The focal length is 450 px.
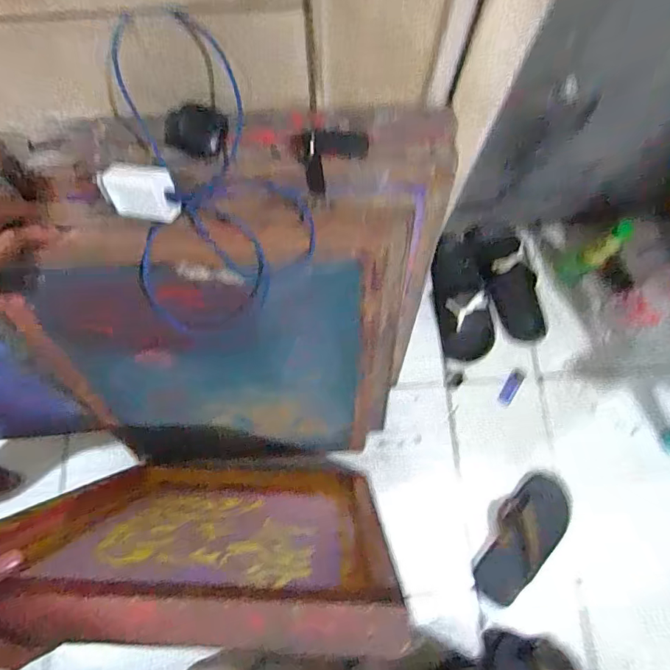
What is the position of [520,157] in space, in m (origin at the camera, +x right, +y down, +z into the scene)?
(0.334, -0.321, 0.814)

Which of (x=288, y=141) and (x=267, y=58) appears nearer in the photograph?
(x=267, y=58)

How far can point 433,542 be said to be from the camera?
914mm

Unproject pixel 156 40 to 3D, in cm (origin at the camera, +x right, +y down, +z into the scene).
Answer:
(-16.4, -27.0, 41.3)

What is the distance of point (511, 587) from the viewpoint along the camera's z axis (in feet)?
2.798

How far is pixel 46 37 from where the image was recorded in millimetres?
410

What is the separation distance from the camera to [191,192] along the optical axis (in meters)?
0.482

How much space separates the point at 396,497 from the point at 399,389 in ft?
0.722

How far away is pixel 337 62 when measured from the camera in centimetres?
46.4

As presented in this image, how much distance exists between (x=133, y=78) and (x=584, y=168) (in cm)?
79.1

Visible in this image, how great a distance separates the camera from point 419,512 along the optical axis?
925 mm

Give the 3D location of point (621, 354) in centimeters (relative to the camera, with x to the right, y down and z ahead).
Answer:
(63.4, 4.3, 99.9)

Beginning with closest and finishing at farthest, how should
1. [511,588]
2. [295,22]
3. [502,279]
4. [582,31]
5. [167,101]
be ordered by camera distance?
[295,22] → [167,101] → [582,31] → [511,588] → [502,279]

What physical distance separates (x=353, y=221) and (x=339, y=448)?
53.5cm

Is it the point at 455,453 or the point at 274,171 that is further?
the point at 455,453

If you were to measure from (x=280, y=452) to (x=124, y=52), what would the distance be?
70.8 cm

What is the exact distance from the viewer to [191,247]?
48.9 cm

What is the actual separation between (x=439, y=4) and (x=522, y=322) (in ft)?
2.335

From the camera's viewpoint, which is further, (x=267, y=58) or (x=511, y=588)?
(x=511, y=588)

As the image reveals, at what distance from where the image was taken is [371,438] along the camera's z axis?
93.7 centimetres

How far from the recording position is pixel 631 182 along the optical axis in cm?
87.5

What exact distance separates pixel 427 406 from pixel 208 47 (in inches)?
29.56

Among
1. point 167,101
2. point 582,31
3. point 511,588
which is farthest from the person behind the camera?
point 511,588
